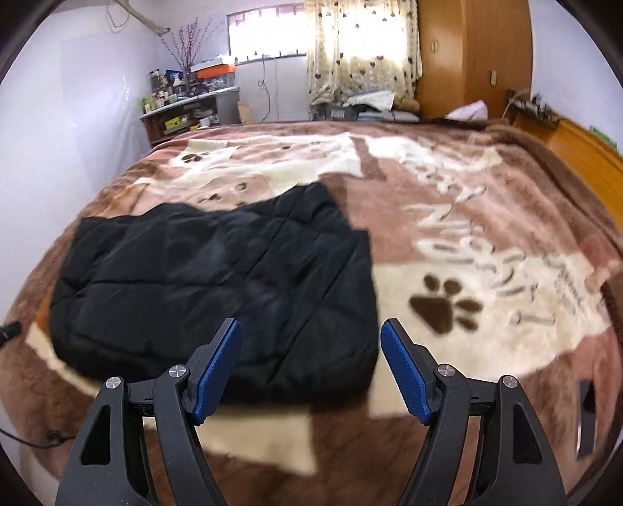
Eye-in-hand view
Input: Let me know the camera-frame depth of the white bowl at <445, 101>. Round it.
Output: There isn't a white bowl in this view.
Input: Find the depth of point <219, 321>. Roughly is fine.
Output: 193mm
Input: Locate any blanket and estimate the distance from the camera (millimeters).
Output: <486, 241>, 406mm
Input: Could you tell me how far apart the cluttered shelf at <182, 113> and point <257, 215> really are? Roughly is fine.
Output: 1787mm
